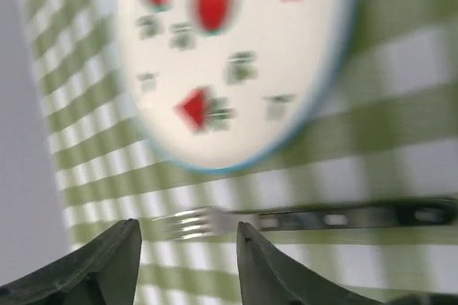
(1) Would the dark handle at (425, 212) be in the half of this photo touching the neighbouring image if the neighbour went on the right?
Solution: Yes
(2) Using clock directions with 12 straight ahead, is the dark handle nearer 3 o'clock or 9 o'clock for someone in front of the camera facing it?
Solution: 9 o'clock
